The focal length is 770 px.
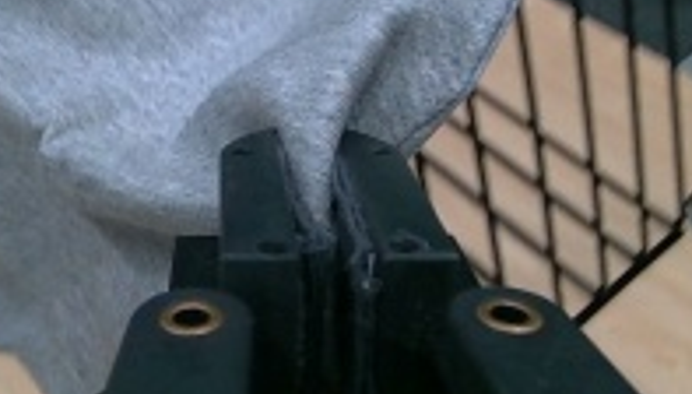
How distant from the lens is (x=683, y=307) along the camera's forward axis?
1.216 feet

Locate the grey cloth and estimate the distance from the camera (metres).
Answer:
[79,72], 0.187 metres

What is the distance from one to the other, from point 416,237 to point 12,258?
151 mm

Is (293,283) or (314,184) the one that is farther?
(314,184)

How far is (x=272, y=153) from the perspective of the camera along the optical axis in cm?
10.5

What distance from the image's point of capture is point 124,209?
6.06 inches

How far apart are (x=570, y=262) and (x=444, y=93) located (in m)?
0.260

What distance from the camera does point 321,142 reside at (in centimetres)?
10.6

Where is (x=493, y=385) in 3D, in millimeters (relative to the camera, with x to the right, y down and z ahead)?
(11, 15, 64)

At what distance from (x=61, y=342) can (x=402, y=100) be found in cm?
11.3

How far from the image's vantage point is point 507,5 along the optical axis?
144mm

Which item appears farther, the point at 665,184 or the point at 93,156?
the point at 665,184

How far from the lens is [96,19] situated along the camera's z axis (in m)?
0.194

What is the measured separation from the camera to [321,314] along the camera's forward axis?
0.092m

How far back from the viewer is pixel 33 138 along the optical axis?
7.02 inches

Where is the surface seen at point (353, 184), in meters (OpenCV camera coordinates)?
(0.001, -0.002, 0.096)

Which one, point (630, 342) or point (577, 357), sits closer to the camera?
point (577, 357)

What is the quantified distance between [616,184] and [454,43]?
297 mm
